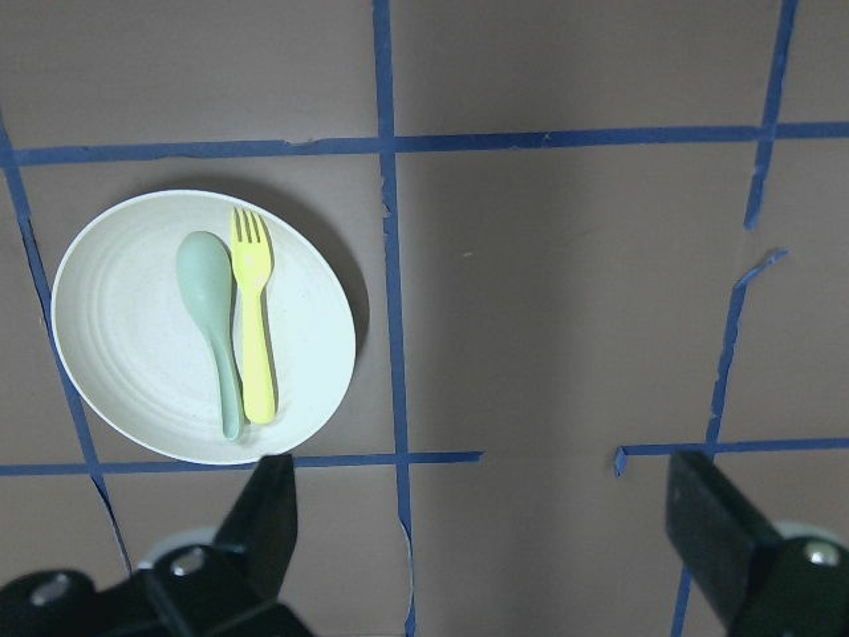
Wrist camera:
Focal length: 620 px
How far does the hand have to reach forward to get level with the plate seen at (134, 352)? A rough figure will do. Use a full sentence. The approach depth from the fingertips to the plate seen at (134, 352) is about 27 centimetres.
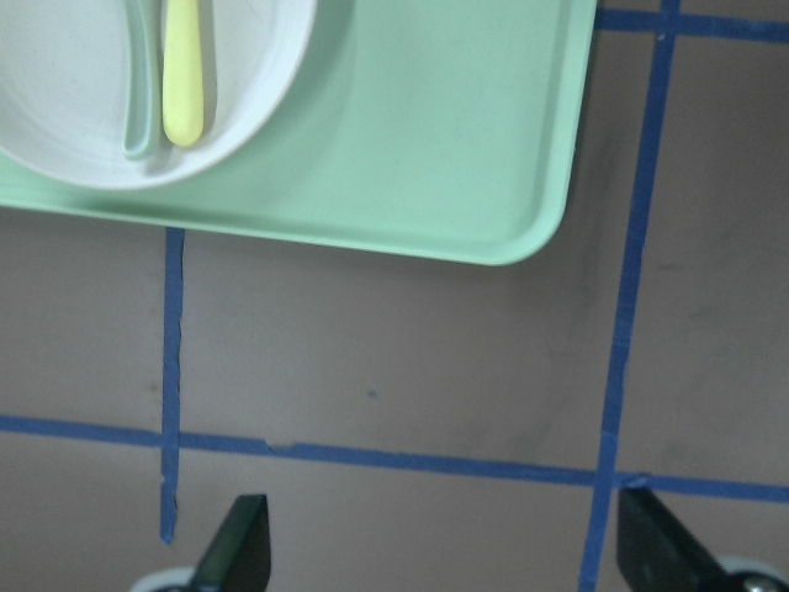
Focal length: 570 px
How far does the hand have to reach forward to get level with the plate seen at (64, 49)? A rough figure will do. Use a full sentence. The approach depth from the fingertips to the plate seen at (64, 49) is about 14 centimetres.
